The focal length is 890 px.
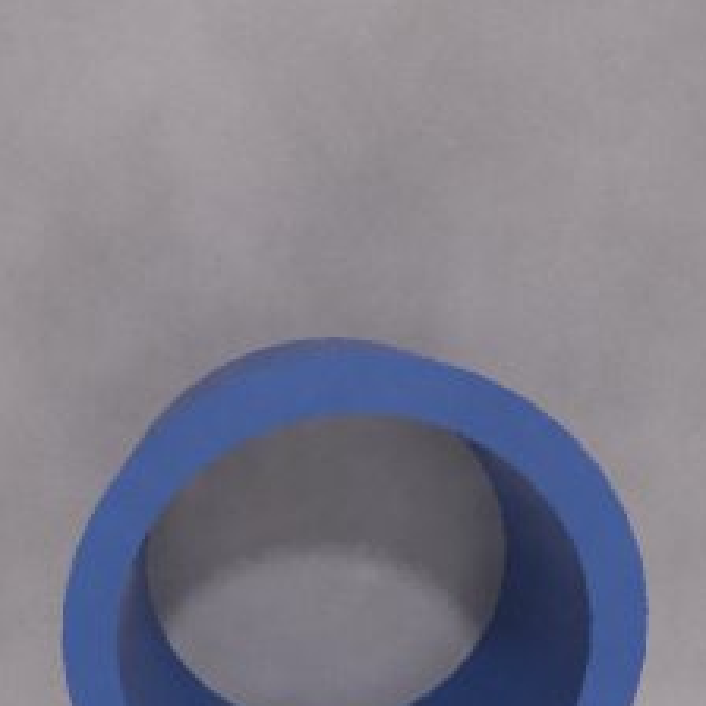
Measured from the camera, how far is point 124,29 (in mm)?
175

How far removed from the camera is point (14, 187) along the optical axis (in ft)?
0.568

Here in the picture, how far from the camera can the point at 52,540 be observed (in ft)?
0.581

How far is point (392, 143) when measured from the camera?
18.2 cm

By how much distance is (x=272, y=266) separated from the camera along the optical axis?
180 mm
